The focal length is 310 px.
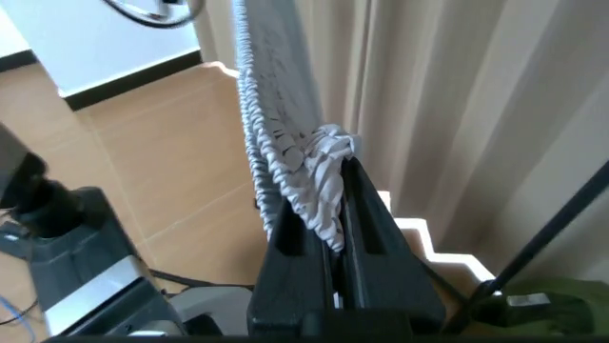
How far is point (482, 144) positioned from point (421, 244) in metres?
0.414

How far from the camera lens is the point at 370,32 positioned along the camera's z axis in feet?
2.594

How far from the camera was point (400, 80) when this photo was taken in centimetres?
82.0

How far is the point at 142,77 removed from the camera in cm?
186.9

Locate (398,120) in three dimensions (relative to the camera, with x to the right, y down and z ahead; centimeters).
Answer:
(27.9, -15.1, 91.9)

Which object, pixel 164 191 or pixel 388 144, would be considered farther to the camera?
pixel 164 191

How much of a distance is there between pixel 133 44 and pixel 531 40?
6.502ft

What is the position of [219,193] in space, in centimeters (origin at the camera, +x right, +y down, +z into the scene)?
(-33.9, 8.9, 125.5)

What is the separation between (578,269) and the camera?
0.728 meters

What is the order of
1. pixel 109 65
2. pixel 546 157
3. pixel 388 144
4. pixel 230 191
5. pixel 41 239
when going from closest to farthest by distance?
pixel 41 239
pixel 546 157
pixel 388 144
pixel 230 191
pixel 109 65

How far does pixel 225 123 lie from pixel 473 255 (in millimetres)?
1173

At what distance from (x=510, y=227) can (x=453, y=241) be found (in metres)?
0.222

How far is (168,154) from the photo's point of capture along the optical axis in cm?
141.8

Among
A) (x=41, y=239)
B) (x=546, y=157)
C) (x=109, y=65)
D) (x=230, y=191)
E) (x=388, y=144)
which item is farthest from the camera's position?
(x=109, y=65)

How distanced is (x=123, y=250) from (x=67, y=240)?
0.348 feet

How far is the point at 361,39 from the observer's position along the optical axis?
0.838 metres

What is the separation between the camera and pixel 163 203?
49.26 inches

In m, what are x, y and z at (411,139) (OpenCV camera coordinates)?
(0.318, -0.095, 0.918)

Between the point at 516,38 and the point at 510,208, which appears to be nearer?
the point at 516,38

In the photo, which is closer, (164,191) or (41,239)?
(41,239)

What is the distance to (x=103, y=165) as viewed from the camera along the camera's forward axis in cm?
142.0

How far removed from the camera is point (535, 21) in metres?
0.568

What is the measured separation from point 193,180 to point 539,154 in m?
1.168
